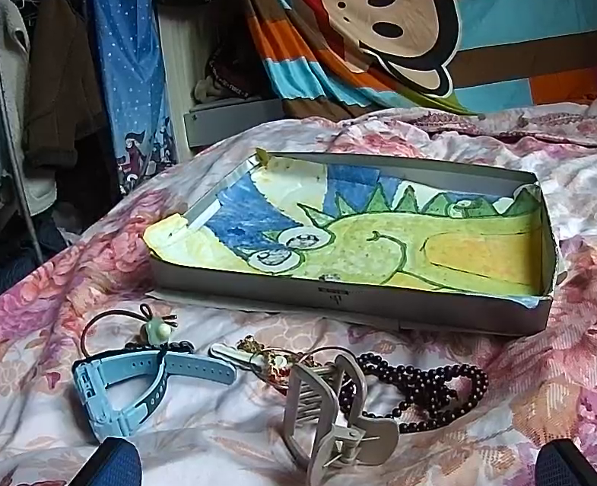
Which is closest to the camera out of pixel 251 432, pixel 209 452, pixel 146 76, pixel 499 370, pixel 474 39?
pixel 209 452

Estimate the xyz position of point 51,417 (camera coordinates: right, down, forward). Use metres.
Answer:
(-0.164, 0.107, 0.258)

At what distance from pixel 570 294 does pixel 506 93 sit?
4.686ft

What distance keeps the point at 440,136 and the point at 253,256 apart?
2.780ft

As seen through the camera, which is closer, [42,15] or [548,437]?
[548,437]

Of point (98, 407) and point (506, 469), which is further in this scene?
point (98, 407)

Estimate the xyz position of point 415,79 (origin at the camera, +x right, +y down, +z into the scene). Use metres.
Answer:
(0.399, -0.585, 1.546)

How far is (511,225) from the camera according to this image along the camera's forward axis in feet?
1.415

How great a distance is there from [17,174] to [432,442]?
1.143 metres

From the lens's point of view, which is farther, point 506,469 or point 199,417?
point 199,417

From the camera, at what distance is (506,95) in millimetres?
1530

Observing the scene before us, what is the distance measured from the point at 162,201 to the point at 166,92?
3.296 ft

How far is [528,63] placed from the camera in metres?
1.477

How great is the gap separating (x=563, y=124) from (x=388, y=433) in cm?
133.1

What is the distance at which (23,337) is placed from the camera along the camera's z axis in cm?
35.7

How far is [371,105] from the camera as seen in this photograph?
149.4cm

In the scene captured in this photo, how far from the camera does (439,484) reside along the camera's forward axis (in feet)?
0.556

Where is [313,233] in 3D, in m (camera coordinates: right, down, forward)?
(0.015, -0.010, 0.473)

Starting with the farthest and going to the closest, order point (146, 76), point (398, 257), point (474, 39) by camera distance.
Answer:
point (474, 39)
point (146, 76)
point (398, 257)

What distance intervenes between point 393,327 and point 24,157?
3.468 feet

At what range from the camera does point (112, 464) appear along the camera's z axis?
92mm

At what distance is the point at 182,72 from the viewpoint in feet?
5.220

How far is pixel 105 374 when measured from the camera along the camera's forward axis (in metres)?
0.293
